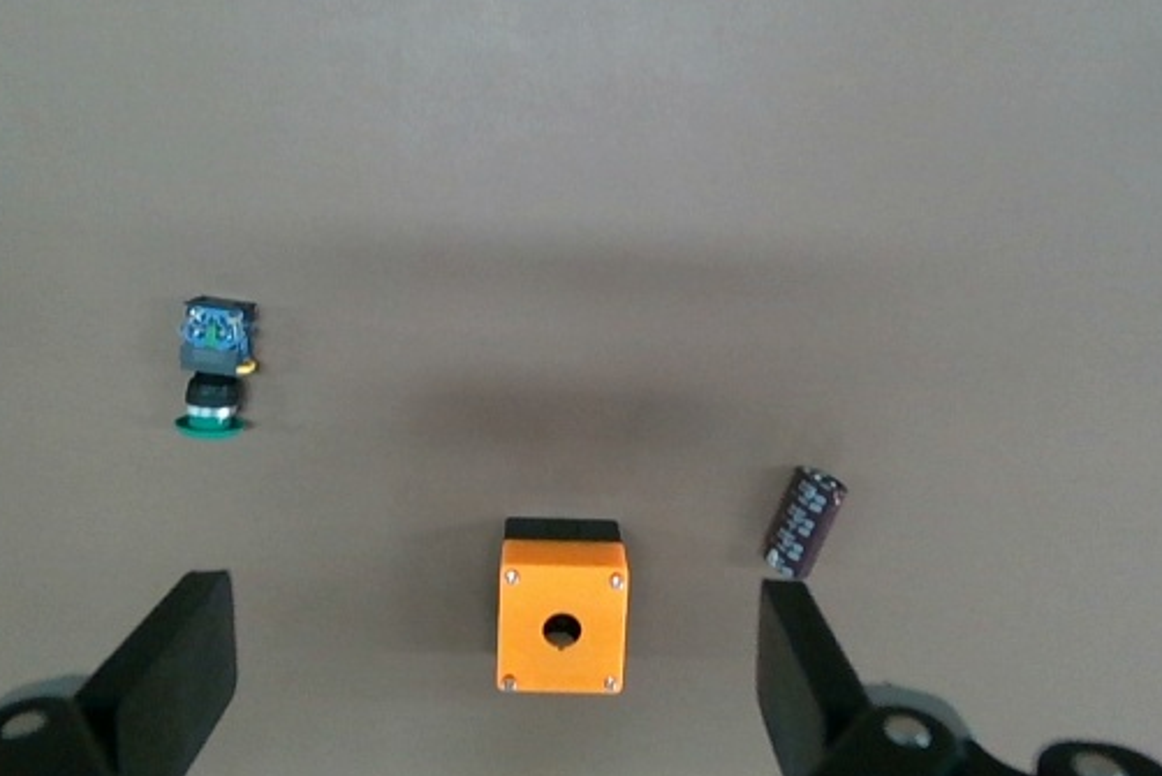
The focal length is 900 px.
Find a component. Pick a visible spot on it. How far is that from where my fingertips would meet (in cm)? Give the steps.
Where the fingertips would meet: at (504, 600), depth ≈ 16.4 cm
Component: at (806, 524), depth ≈ 53.5 cm
Forward = object depth - fingertip depth = 53.5 - 16.4 = 37.1 cm
Right of the fingertips ≈ 15.6 cm
Down from the fingertips ≈ 9.0 cm
Straight-line distance = √(forward² + right² + down²) = √(37.1² + 15.6² + 9.0²) = 41.2 cm
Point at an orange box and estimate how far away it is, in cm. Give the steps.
Location: (563, 610)
Edge pixels: (560, 692), (566, 521)
Apparent size = √((566 - 560)² + (692 - 521)²) = 171 px
Physical size ≈ 9.6 cm
Distance = focal length × physical size / apparent size = 900 × 9.6 / 171 = 50.5 cm
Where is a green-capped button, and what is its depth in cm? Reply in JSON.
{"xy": [214, 371], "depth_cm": 50.9}
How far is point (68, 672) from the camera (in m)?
0.57
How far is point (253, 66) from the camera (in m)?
0.51
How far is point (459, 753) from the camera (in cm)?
58.5
